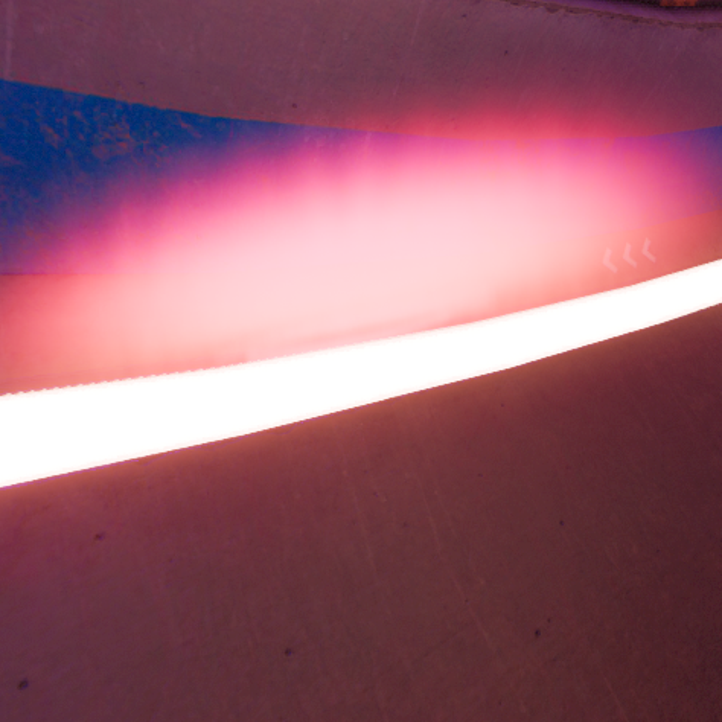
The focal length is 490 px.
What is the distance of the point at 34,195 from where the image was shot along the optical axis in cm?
405

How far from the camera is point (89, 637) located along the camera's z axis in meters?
3.59

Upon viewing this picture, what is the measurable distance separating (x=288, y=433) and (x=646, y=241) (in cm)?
740

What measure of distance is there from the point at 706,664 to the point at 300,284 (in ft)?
20.3

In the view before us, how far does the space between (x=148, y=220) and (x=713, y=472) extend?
806cm

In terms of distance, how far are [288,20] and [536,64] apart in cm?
356

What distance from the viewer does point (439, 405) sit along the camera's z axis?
606 centimetres

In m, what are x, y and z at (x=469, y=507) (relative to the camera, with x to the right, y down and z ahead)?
(1.21, 1.62, 5.55)

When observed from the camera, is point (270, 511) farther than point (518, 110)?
No

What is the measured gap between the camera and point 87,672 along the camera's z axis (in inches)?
137

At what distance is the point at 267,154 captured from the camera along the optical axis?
5091mm

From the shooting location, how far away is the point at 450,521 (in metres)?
5.37

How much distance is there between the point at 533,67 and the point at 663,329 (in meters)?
4.84

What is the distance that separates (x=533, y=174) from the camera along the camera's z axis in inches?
287

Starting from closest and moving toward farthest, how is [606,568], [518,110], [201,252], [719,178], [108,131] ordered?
[108,131], [201,252], [606,568], [518,110], [719,178]

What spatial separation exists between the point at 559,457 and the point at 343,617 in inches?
139

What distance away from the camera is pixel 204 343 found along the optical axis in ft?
15.9

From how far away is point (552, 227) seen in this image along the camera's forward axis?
25.1ft

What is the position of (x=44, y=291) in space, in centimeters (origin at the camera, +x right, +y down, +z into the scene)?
(-272, -60, 411)

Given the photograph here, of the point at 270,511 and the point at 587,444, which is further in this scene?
the point at 587,444

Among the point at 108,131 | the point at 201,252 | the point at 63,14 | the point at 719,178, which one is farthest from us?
the point at 719,178

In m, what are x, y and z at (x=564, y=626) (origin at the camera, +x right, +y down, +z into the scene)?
(2.10, 2.74, 5.27)
